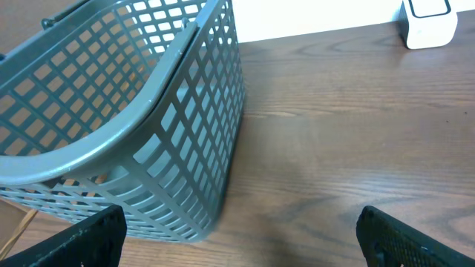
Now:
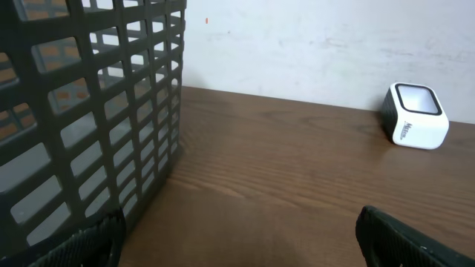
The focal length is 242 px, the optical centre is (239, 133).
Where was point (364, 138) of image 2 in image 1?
[383, 50]
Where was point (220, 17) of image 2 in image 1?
out of view
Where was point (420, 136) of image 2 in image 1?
[430, 37]
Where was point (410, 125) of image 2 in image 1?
[420, 31]
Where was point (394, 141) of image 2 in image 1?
[408, 47]
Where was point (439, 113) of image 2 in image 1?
[448, 11]
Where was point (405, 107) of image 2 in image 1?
[416, 14]
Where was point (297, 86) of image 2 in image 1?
[321, 18]
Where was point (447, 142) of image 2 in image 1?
[464, 32]
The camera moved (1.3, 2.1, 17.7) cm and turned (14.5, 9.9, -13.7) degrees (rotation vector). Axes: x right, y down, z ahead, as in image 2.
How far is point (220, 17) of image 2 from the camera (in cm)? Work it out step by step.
Match in image 1: out of view, so can't triangulate
Depth by eye ≈ 54.4 cm
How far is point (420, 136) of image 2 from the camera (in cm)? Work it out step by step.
Match in image 1: (430, 37)
Lens distortion: small
Corrected for the turn = (430, 37) rotated by (-14.5, -9.9, 13.7) degrees = (372, 144)
Disparity in x = 372 − 420 = -48 px
Pixels from centre = 372 − 239 = 133 px
Depth = (focal length × move right − pixels from centre × move ahead) ÷ disparity = (242 × 1.3 − 133 × 17.7) ÷ (-48) = (314.6 − 2354.1) ÷ (-48) = -2039.5 ÷ (-48) = 42.5 cm
